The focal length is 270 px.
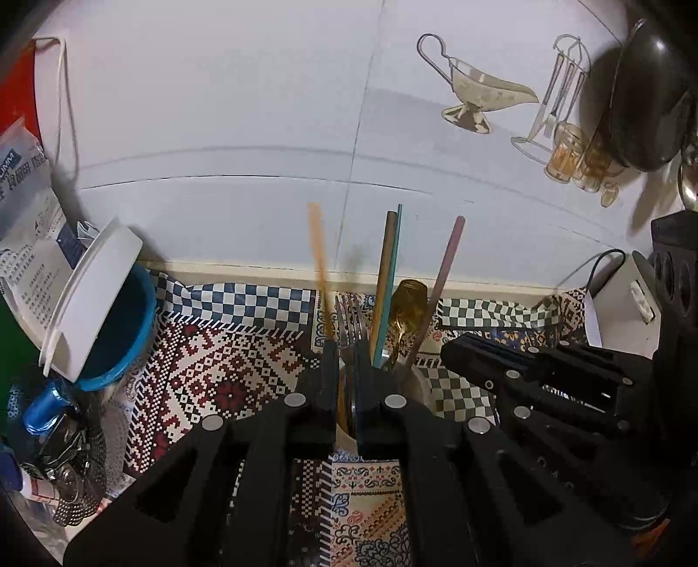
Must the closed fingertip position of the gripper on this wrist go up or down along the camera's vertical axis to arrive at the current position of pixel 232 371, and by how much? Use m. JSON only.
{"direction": "down", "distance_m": 0.067}

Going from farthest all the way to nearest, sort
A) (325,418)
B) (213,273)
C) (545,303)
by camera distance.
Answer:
(545,303), (213,273), (325,418)

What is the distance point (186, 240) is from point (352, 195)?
206mm

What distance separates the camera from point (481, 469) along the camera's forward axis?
48 mm

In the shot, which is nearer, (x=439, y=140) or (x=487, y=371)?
(x=487, y=371)

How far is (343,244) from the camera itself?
30.5cm

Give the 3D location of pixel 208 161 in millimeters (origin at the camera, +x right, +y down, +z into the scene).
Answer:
(-134, -114, 212)

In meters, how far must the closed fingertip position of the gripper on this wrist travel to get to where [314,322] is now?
0.203

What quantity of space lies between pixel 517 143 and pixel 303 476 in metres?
0.394

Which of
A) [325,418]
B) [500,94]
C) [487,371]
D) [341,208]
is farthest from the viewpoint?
[341,208]

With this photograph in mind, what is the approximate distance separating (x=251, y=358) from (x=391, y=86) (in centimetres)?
30.7

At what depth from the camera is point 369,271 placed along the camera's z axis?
13.29 inches

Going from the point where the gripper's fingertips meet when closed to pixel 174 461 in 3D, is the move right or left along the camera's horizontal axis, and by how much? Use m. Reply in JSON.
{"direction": "left", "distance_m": 0.046}

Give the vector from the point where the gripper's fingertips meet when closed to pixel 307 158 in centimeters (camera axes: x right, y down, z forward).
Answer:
(-3.7, -14.6, 9.2)

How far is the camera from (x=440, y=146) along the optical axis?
21.6cm

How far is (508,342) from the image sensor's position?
13.85 inches

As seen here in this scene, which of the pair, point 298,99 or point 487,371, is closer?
point 487,371

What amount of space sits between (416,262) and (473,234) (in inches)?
3.16

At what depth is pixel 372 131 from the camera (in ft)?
0.673

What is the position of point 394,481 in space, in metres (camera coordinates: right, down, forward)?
(0.046, 0.204, 0.215)

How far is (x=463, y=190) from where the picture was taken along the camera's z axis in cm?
25.2

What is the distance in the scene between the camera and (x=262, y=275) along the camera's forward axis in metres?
0.320

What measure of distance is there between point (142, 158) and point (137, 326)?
0.600 ft

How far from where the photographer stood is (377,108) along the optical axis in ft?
0.621

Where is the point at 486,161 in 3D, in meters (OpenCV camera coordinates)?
(0.137, -0.120, 0.225)

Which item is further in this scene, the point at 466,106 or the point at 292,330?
the point at 292,330

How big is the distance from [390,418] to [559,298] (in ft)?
1.421
